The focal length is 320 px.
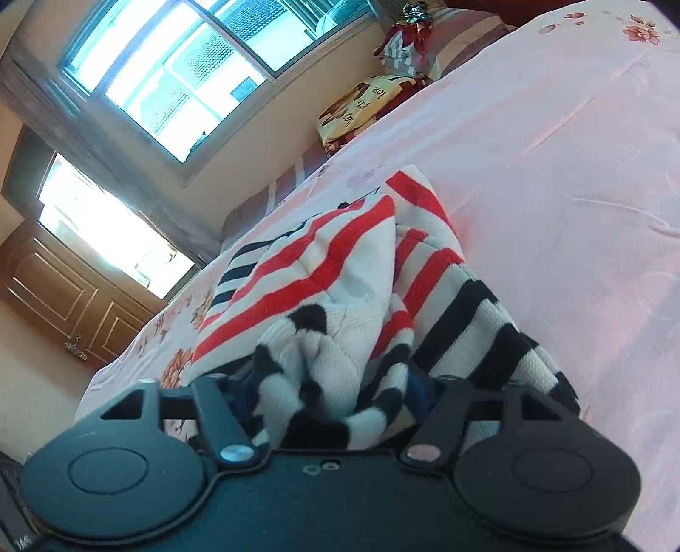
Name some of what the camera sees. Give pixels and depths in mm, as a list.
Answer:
- wooden cabinet (64, 297): 1734 mm

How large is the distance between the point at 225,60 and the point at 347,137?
47.75 inches

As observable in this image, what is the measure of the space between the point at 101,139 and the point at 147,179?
0.444 meters

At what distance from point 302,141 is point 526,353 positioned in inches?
72.32

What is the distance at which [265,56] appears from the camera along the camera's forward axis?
5.156 ft

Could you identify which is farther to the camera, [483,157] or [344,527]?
[483,157]

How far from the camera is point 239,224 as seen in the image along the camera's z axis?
5.568 ft

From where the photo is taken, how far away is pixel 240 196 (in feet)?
6.158

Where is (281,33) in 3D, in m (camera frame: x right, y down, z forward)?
(-0.416, -2.098, 1.947)

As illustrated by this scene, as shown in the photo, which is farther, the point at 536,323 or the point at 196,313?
the point at 196,313

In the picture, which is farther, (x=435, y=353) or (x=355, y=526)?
(x=435, y=353)

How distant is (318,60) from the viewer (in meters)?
1.437

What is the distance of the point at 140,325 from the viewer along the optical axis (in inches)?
88.28

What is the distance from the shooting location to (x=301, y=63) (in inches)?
56.99

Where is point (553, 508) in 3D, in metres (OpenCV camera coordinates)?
(0.038, 0.038, 0.034)

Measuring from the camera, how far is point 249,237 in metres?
0.491

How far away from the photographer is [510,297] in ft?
0.518

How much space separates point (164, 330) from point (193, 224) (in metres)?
1.559
